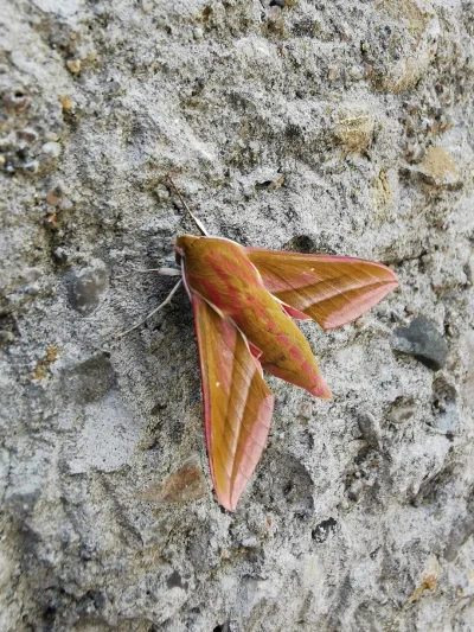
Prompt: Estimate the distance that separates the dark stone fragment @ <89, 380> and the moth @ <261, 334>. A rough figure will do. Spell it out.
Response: two centimetres

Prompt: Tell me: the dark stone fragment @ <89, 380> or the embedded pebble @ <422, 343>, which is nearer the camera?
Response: the dark stone fragment

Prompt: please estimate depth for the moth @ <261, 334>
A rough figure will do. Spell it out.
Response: thirteen centimetres

